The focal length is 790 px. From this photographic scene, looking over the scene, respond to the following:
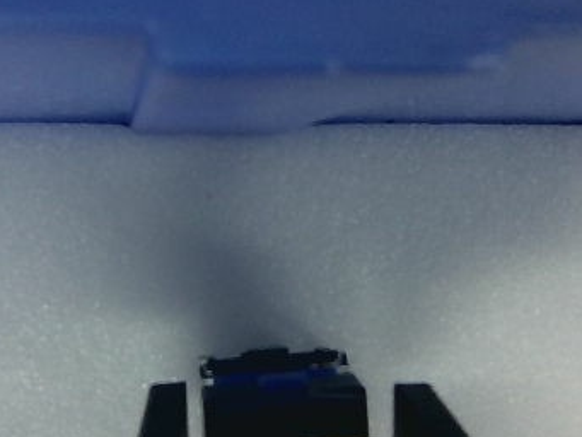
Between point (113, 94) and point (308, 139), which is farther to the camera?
point (308, 139)

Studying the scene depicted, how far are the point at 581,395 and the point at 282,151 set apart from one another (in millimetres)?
91

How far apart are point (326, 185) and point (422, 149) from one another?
24 millimetres

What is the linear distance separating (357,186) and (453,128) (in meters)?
0.03

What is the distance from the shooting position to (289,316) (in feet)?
0.59

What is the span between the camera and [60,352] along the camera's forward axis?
0.17 meters

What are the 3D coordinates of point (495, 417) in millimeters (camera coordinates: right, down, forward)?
(35, 34, 145)

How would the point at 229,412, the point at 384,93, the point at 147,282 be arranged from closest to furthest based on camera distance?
the point at 384,93 → the point at 229,412 → the point at 147,282

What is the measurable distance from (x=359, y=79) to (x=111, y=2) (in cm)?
2.3

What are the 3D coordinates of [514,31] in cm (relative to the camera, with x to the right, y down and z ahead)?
(1.9, -1.6, 6.8)

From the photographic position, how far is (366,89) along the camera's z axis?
0.277 feet

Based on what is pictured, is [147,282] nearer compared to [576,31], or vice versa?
[576,31]

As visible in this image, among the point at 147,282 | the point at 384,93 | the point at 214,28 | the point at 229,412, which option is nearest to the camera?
the point at 214,28

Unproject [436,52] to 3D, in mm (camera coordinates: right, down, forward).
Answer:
(12, -14, 66)

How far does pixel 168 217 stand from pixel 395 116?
0.175 feet

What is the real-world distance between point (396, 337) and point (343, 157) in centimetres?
4.2

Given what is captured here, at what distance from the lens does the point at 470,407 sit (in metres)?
0.19

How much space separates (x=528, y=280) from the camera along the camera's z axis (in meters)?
0.19

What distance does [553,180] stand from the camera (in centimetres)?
18.9

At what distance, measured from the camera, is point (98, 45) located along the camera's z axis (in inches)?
2.67

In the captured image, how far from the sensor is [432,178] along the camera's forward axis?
0.18m

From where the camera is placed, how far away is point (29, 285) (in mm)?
168

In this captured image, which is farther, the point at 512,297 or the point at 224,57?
the point at 512,297
